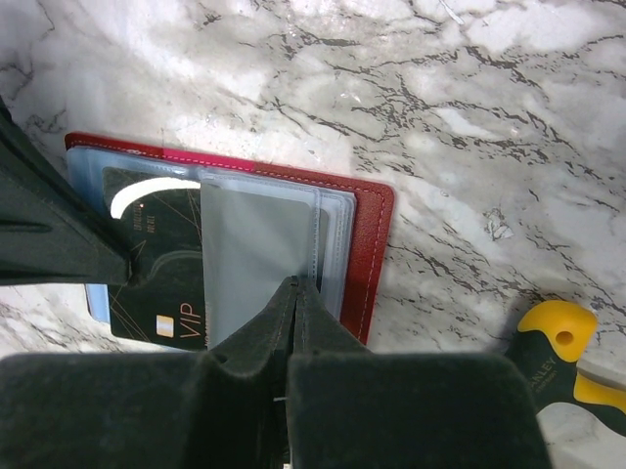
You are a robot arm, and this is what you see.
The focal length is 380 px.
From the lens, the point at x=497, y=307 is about 14 centimeters away.
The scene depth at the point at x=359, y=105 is 14 centimeters.
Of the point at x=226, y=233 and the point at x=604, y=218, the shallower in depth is the point at x=604, y=218.
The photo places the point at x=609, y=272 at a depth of 13 centimeters.
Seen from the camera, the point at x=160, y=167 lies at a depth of 16 centimeters.
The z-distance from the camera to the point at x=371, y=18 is 13 centimeters.
